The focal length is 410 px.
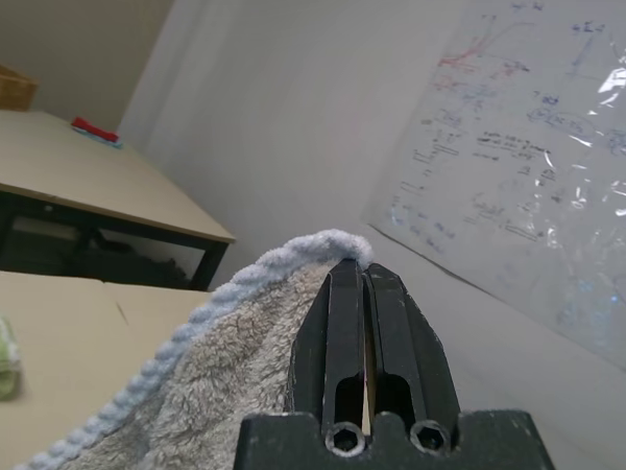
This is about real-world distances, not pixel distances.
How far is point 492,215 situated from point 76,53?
2.129m

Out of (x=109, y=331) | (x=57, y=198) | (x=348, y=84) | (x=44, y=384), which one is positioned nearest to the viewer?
(x=44, y=384)

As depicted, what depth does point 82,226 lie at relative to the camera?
112.0cm

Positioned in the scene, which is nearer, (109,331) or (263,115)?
(109,331)

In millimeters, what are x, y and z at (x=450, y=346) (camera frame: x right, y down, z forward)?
(446, 362, 1324)

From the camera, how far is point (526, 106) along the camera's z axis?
1332mm

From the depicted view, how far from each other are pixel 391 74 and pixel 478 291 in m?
0.920

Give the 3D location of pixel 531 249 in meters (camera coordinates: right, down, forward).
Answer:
(0.667, 0.043, 1.239)

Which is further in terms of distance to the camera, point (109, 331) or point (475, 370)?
point (475, 370)

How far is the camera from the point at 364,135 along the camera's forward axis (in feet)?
5.460

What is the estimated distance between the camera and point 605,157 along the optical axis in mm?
1177

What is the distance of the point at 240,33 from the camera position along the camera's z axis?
2220 millimetres

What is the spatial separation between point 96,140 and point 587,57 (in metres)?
2.004

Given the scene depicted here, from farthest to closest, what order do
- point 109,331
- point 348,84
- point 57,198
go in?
1. point 348,84
2. point 57,198
3. point 109,331

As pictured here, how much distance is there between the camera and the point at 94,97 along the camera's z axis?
224.5 cm

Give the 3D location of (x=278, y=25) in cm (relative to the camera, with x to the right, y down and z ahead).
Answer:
(-17.7, -105.6, 206.7)

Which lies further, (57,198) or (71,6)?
(71,6)

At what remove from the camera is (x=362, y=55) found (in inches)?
68.74

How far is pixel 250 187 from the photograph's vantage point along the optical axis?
198.1 centimetres

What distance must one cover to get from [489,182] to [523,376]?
2.012 feet

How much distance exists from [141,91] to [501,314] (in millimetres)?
2199

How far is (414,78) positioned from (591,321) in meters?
1.036

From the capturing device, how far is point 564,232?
1.197m
